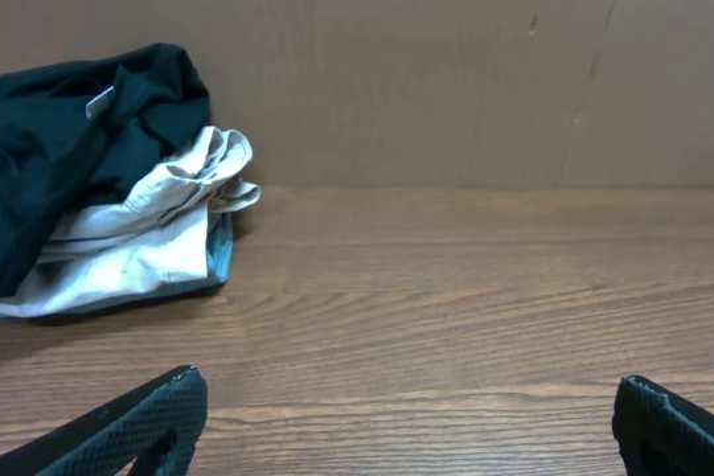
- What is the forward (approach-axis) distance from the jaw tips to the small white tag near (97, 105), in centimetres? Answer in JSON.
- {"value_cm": 26.8}
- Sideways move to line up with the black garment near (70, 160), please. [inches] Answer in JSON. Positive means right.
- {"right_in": -9.1}
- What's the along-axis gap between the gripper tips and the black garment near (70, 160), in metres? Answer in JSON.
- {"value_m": 0.208}
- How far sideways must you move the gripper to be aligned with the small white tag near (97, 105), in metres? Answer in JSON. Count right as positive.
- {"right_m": -0.244}
